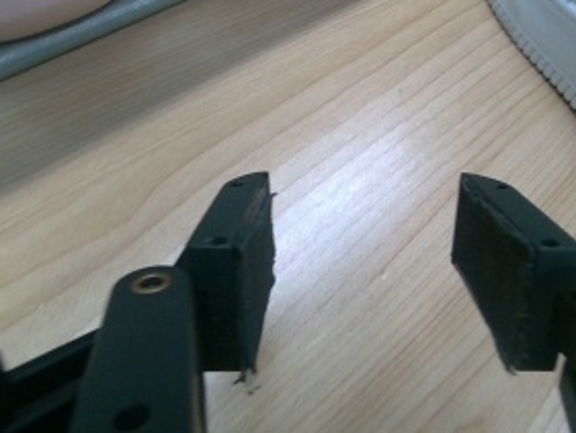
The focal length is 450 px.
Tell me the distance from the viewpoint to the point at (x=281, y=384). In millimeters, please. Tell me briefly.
Measured from the camera, the point at (x=281, y=384) is 134 millimeters away.

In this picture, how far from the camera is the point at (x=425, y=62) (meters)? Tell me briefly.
The range from the camera to the point at (x=425, y=62) is 0.199 meters.

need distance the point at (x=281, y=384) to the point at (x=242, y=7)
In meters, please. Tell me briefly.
A string stretched from the point at (x=281, y=384) to the point at (x=242, y=7) would measure 0.162 meters.

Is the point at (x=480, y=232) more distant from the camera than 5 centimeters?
yes

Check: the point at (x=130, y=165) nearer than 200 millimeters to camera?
yes

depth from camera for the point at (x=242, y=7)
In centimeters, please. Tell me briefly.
From where the picture was taken, the point at (x=242, y=7) is about 20.4 centimeters away.

